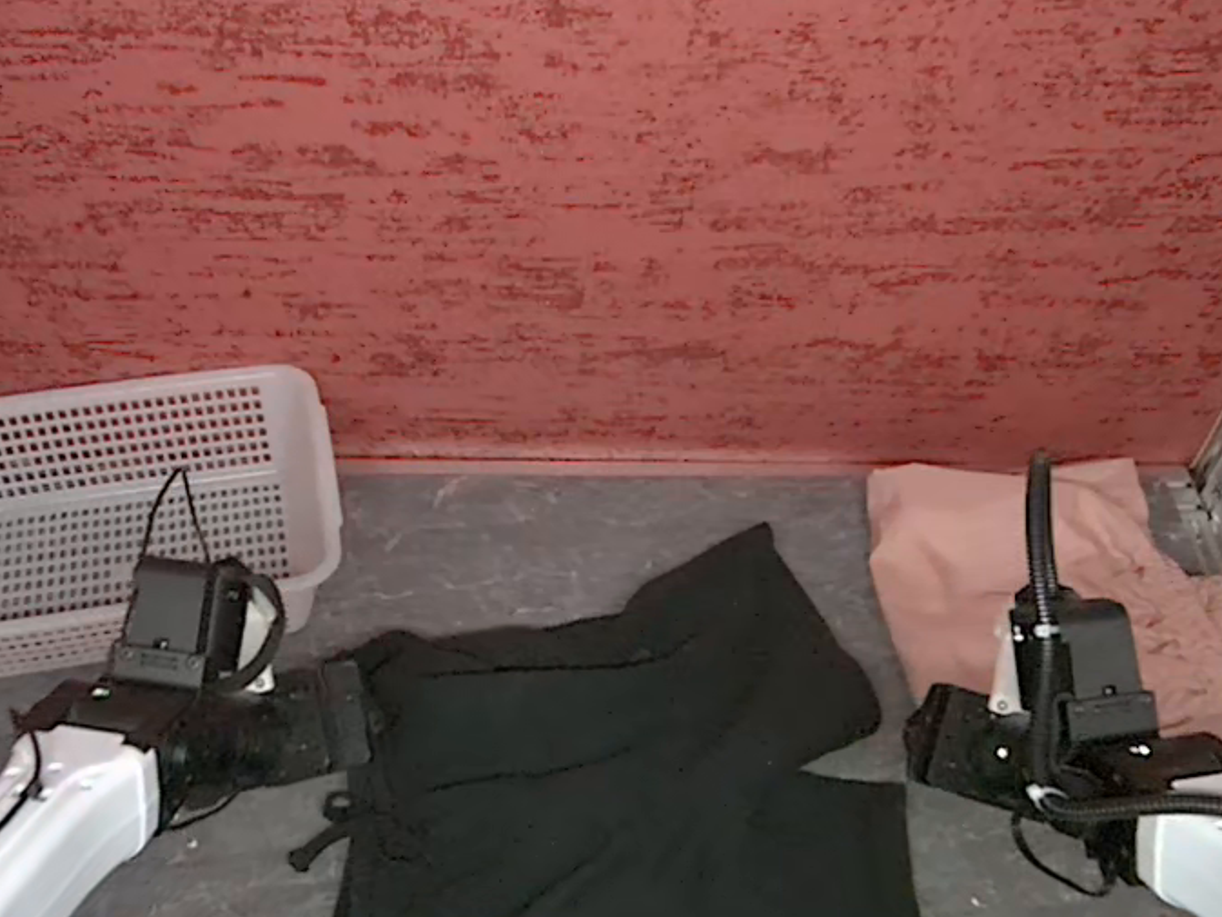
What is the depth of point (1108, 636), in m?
0.71
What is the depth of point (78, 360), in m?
1.17
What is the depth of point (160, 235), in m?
1.07
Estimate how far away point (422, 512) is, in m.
1.21
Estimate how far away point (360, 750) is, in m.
0.82
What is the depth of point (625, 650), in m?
1.07
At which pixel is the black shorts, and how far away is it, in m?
(620, 877), 0.952 m
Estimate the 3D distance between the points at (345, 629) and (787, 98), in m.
0.54
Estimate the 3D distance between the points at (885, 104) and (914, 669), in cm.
44.3
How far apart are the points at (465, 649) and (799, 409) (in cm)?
39.3
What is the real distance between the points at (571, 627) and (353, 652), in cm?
18.3
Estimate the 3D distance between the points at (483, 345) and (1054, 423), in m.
0.54
